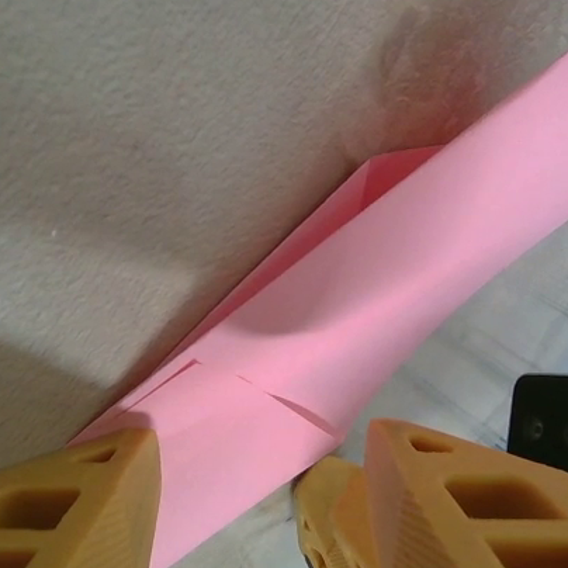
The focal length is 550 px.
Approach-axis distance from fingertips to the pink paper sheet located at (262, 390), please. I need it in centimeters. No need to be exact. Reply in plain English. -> Looks like 2cm.
